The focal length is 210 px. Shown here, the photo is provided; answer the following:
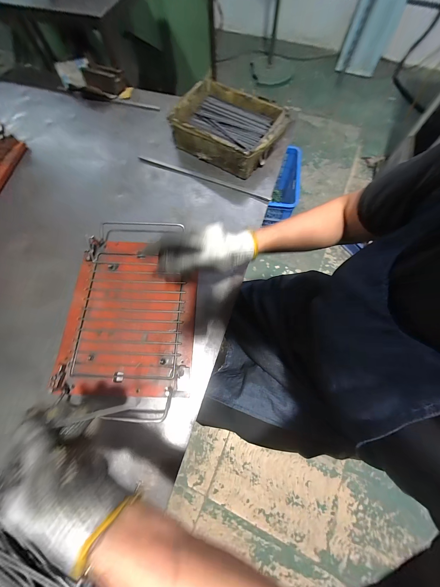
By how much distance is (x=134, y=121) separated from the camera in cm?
60.0

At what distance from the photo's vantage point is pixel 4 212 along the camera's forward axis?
529 millimetres

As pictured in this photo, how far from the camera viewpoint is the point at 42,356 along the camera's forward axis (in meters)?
0.411

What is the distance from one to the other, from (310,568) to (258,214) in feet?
4.287

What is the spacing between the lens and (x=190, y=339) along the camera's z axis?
40.0 cm

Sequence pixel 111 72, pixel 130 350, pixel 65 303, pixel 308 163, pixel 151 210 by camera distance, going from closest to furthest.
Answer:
pixel 130 350, pixel 65 303, pixel 151 210, pixel 111 72, pixel 308 163

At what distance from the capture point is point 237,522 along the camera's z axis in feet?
2.843

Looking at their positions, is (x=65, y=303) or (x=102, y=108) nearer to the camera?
(x=65, y=303)

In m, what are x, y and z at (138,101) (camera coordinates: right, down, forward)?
(-0.235, -0.552, 0.612)

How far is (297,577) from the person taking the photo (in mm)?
811

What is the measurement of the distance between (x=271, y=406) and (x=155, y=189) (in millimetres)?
564

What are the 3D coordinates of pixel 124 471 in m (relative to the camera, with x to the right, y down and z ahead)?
(-0.152, 0.284, 0.339)

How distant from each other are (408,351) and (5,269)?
2.293 ft

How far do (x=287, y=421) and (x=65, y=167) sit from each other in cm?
81.7

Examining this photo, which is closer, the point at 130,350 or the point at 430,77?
the point at 130,350

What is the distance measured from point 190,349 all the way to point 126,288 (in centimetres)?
17.9

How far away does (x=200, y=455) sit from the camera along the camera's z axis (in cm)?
94.5

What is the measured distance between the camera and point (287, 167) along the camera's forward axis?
45.90 inches

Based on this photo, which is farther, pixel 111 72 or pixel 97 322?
pixel 111 72

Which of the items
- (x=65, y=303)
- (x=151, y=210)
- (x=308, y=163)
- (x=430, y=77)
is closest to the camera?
(x=65, y=303)

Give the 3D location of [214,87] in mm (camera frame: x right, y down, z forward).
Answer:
(-13, -528, 545)

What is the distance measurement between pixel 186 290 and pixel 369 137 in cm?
189.6

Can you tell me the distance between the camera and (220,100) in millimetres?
548
